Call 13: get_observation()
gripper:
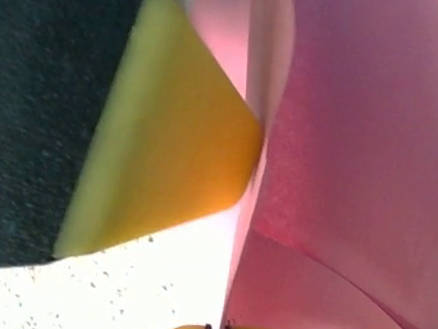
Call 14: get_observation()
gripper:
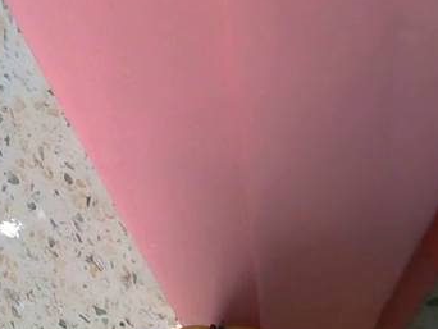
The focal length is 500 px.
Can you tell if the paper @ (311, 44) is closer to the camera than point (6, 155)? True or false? true
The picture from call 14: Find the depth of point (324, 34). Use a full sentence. The z-distance from the camera to point (324, 34) is 2.5 inches.
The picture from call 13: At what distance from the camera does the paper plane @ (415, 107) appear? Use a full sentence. The paper plane @ (415, 107) sits 3.8 inches from the camera.
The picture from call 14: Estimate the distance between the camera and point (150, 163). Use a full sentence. Point (150, 163) is at a depth of 3.4 inches.
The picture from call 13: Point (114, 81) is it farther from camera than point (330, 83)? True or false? false
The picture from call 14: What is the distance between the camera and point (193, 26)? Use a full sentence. Point (193, 26) has a depth from the camera of 2.9 inches.
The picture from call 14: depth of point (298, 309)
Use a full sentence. By my estimate, point (298, 309) is 3.1 inches from the camera.
